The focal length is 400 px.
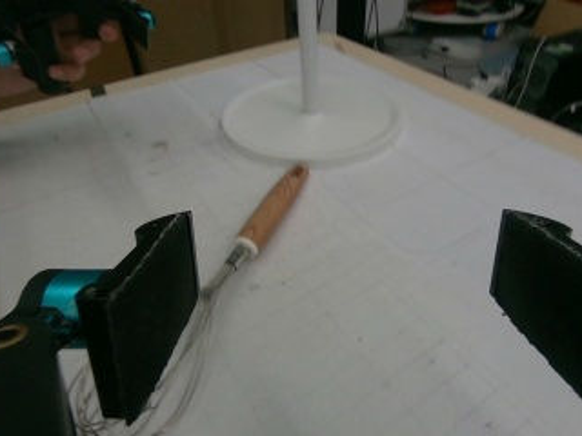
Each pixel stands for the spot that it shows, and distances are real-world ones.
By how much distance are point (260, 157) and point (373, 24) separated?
2.37 m

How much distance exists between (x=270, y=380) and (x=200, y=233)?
0.14 m

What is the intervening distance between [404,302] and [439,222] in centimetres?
9.1

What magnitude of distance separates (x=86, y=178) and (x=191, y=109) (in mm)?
165

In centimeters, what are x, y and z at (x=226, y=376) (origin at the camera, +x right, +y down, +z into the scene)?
(-3.7, 9.1, 22.7)

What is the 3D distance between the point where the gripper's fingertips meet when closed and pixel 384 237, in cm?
20.6

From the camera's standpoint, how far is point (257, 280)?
0.28 metres

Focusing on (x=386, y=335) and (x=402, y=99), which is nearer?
(x=386, y=335)

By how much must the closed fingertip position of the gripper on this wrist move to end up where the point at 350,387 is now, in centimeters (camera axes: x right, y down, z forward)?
(2.0, 8.8, 10.5)

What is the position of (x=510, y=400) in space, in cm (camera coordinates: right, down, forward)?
(11.6, 9.7, 20.4)

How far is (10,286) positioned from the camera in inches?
11.54

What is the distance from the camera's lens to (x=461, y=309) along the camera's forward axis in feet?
0.82

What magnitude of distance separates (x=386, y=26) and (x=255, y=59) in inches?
85.14

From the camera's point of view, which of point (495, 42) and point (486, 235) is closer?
point (486, 235)

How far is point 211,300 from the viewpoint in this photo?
268 mm

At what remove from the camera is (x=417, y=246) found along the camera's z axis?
299 millimetres

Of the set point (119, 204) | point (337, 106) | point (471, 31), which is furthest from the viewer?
point (471, 31)

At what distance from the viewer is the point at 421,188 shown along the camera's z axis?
356 millimetres

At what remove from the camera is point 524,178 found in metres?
0.35

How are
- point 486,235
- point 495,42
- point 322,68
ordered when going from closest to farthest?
point 486,235 < point 322,68 < point 495,42

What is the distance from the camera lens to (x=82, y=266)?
30.4 cm

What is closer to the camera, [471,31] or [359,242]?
[359,242]

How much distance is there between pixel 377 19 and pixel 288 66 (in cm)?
208.0

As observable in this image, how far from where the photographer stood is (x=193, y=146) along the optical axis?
0.44m

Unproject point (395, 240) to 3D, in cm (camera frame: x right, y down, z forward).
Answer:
(8.1, 1.8, 30.6)

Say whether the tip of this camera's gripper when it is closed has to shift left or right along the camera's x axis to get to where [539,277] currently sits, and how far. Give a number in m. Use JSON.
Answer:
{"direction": "right", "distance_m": 0.040}

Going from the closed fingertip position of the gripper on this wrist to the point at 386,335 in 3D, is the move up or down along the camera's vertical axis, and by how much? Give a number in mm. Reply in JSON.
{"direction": "down", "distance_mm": 66}
